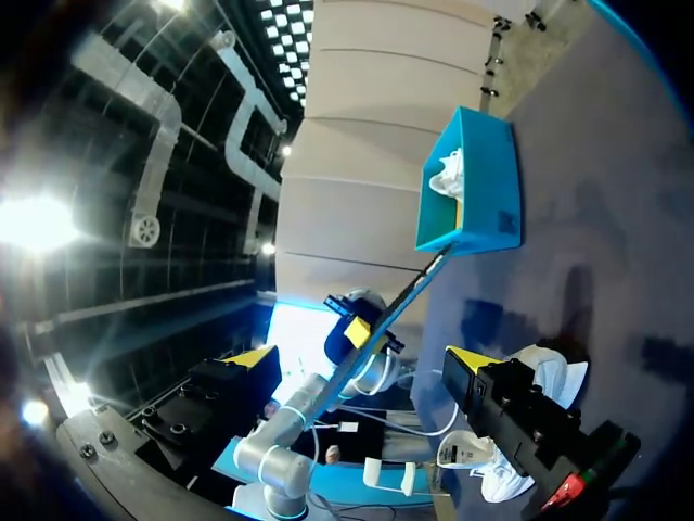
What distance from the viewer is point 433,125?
1.883 meters

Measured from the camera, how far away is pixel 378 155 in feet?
6.052

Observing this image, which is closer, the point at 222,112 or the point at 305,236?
the point at 305,236

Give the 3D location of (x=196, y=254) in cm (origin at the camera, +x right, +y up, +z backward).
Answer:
(-326.7, 24.7, -363.3)

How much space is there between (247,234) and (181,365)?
3421 mm

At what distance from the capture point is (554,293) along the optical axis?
0.264 metres

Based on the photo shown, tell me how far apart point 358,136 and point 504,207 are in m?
1.912

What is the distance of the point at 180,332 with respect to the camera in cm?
322.6

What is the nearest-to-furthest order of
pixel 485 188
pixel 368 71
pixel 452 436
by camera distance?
1. pixel 452 436
2. pixel 485 188
3. pixel 368 71

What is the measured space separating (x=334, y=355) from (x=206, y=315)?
504.3 centimetres

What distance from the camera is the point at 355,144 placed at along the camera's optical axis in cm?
186.8

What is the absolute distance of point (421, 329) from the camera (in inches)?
83.27

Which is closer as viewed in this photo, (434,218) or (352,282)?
(434,218)

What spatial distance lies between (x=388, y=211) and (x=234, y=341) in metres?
5.081

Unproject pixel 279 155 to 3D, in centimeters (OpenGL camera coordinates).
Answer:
(-208.4, 277.6, -494.9)

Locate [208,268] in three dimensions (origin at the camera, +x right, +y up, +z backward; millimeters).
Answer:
(-3229, -33, -4008)

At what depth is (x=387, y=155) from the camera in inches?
72.80

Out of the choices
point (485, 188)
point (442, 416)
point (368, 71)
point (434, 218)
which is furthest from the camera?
point (368, 71)

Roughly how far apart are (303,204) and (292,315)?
98.4 cm

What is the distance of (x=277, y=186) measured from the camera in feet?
18.028

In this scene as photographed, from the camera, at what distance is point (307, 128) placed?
6.265 ft

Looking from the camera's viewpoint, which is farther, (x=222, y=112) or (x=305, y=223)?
(x=222, y=112)

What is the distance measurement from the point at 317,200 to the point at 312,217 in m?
0.155
